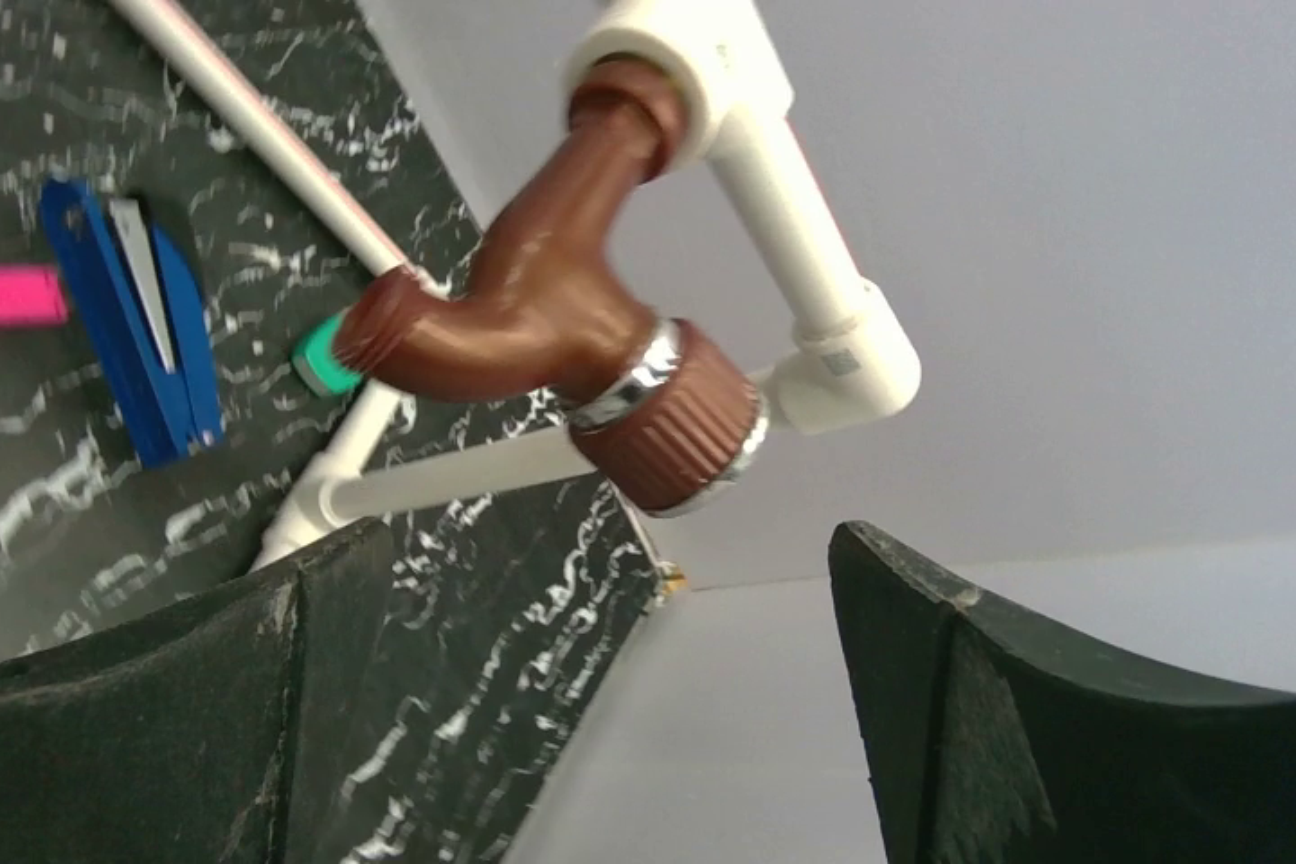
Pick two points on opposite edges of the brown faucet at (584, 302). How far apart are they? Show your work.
Real size ≈ 6.7 cm
Endpoints: (499, 214), (739, 462)
Size in the image = √((739 − 499)² + (462 − 214)²) = 345 px
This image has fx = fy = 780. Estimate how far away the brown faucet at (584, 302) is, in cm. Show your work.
Depth = focal length × real size / size in the image = 780 × 6.7 / 345 = 15.1 cm
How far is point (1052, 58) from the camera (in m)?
0.501
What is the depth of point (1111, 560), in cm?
65.6
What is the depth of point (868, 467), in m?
0.711
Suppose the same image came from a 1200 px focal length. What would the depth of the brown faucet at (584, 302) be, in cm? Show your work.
Depth = focal length × real size / size in the image = 1200 × 6.7 / 345 = 23.3 cm
